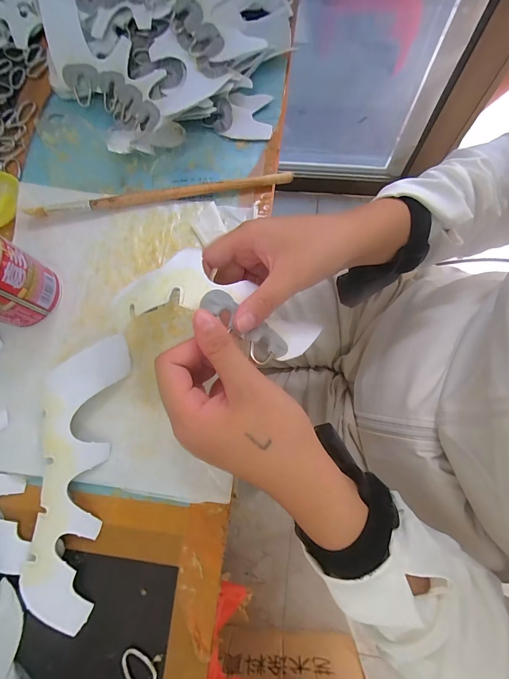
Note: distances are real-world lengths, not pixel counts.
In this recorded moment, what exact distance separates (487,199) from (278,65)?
0.276 metres

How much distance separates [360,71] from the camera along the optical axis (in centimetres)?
122.4

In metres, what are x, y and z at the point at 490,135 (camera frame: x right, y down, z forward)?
(0.830, -0.715, 1.099)

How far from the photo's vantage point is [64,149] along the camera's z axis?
308 millimetres

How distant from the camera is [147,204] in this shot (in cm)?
31.9

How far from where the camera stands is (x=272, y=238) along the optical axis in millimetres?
224

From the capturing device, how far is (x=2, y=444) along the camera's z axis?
266 mm

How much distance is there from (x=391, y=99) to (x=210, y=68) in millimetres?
1342

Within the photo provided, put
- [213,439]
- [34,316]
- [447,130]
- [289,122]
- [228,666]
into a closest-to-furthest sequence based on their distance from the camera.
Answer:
1. [213,439]
2. [34,316]
3. [228,666]
4. [447,130]
5. [289,122]

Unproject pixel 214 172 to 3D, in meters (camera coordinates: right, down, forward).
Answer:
(-0.043, -0.178, 0.334)

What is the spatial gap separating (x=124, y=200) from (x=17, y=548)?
0.318m

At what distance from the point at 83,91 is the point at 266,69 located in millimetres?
208

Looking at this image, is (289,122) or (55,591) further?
(289,122)

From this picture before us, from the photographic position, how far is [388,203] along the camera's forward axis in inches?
9.89

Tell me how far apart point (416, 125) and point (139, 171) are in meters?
0.982

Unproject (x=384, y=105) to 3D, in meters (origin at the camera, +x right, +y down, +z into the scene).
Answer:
(0.536, -0.967, 1.294)

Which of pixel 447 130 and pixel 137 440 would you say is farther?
pixel 447 130

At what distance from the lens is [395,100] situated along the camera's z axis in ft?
4.175

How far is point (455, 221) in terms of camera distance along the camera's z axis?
251 mm

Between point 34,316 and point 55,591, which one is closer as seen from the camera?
point 55,591

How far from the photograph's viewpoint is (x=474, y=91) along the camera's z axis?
805 mm

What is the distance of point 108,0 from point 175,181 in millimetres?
203

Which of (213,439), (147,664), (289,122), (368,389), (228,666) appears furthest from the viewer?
(289,122)
